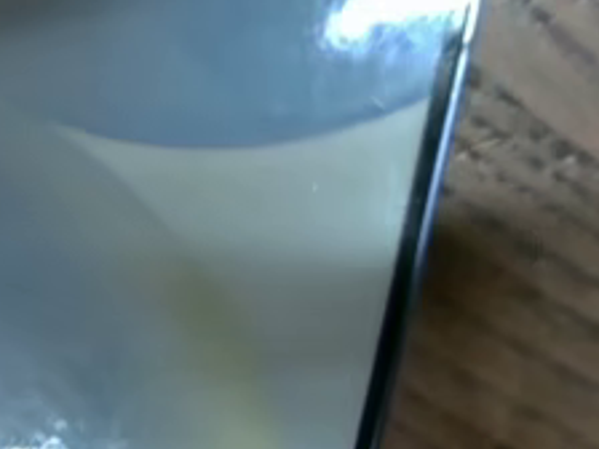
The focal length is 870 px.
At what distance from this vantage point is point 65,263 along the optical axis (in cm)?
8.2

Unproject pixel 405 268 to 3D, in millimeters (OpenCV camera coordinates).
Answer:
(10, 4, 91)

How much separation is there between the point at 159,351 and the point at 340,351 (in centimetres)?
1.9

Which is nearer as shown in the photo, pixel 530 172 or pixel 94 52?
pixel 94 52

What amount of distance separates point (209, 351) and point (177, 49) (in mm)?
31

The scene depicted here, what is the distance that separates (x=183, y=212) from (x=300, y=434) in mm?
28

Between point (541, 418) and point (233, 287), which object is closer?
point (233, 287)

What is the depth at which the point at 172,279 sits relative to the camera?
86 millimetres

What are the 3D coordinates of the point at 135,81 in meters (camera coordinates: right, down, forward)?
(-0.015, -0.013, 0.078)

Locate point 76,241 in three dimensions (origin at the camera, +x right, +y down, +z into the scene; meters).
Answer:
(-0.022, 0.002, 0.082)

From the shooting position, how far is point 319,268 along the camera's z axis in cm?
8.9

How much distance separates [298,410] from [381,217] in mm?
22

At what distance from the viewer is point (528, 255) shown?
0.329 ft

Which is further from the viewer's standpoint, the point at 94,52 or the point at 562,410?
the point at 562,410

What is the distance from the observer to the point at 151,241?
0.275ft

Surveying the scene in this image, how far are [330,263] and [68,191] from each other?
0.027m

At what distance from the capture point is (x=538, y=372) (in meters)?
0.106

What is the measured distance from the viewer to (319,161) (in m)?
0.085

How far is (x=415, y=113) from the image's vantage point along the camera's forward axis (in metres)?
0.085

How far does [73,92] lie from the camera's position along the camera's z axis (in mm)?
77

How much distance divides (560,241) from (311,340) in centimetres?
2.9
